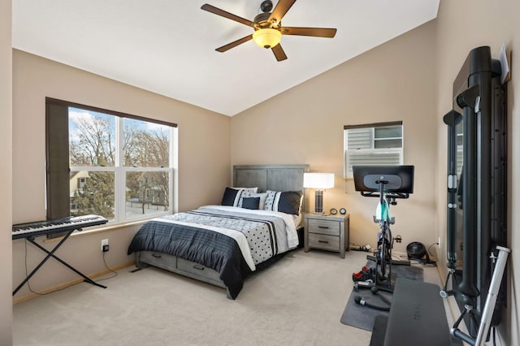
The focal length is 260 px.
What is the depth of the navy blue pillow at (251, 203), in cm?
440.6
